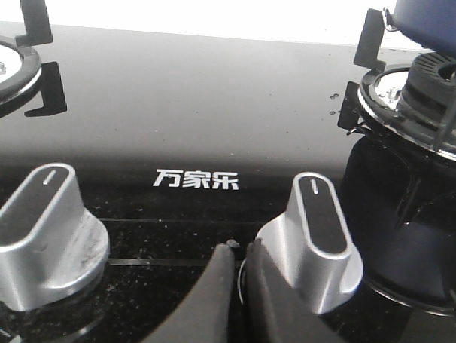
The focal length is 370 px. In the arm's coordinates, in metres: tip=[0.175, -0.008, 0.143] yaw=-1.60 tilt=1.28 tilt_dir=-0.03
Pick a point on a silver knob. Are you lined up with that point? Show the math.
Silver knob: pixel (54, 244)
Where the gripper would land if lowered vertically: (236, 332)
Error right in the image ≈ -0.061 m
Error up in the image ≈ 0.011 m
Image right, in the arm's axes = (cos(yaw), sin(yaw)) = (cos(-1.60), sin(-1.60)) = (-0.029, -1.000)
Image up, in the arm's axes = (-sin(yaw), cos(yaw)) = (1.000, -0.029)
Move = error right * image right + error up * image up = -0.061 * (-0.029, -1.000) + 0.011 * (1.000, -0.029) = (0.013, 0.061) m
Goal = tip + move = (0.175, -0.008) + (0.013, 0.061) = (0.188, 0.053) m
Distance to move = sqrt(0.013^2 + 0.061^2) = 0.062 m
Lined up (within 0.02 m)? 0.062 >= 0.02, so no
